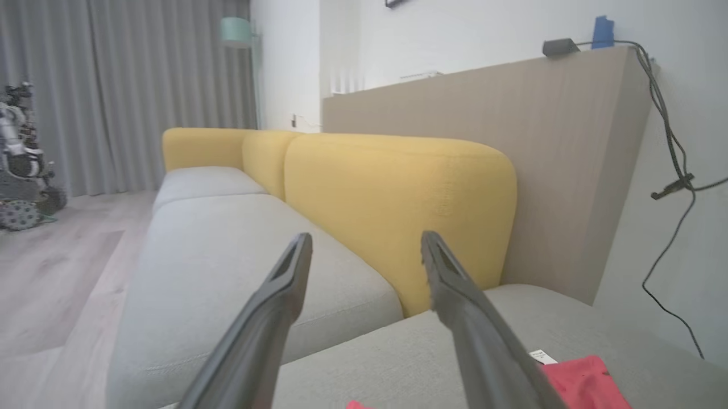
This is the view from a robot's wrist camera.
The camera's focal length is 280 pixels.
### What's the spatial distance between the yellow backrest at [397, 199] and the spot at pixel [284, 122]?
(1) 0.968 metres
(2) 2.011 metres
2

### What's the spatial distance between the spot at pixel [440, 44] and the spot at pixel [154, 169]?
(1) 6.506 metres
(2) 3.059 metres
2

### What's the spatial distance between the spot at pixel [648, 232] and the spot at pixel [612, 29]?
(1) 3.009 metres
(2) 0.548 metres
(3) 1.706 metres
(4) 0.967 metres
2

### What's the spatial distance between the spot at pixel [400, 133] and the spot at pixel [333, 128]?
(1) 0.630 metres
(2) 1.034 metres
1

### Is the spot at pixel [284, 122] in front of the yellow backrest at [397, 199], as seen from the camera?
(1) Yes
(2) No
2

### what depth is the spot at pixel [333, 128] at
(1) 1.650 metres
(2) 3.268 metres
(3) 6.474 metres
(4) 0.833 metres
1

